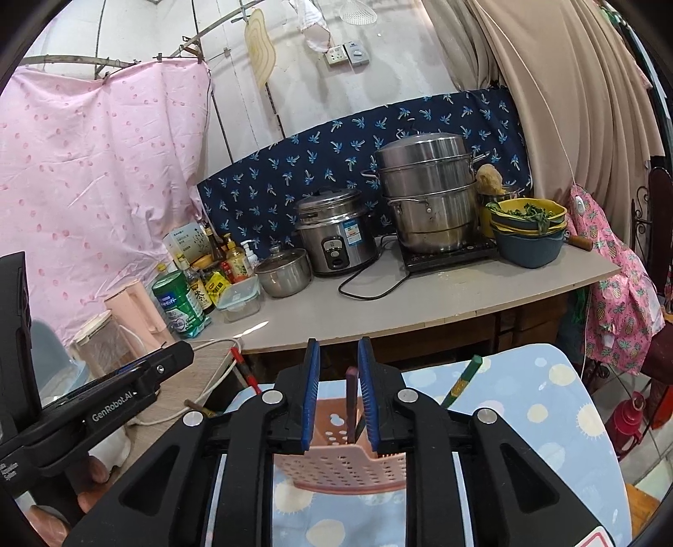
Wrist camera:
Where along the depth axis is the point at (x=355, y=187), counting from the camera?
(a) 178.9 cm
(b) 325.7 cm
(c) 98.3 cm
(c) 98.3 cm
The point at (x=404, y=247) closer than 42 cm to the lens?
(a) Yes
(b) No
(b) No
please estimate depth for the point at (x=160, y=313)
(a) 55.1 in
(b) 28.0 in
(b) 28.0 in
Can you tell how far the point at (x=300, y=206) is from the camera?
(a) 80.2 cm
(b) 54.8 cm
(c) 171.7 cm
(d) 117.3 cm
(a) 80.2 cm
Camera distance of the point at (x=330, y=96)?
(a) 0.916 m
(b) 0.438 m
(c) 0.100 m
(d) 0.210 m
(a) 0.916 m
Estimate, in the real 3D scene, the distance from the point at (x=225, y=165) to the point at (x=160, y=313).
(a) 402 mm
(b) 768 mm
(b) 768 mm
